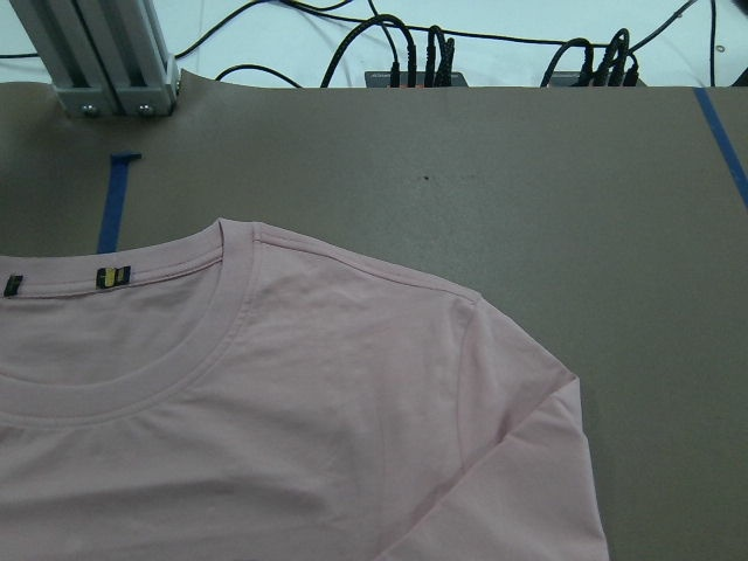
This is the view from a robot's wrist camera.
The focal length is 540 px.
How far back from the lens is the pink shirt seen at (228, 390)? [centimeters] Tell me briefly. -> Maybe 26.9 cm.
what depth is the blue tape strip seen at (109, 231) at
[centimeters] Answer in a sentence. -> It's 30.4 cm away.
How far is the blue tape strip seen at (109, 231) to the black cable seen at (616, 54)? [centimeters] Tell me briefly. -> Straight line: 42.7 cm.
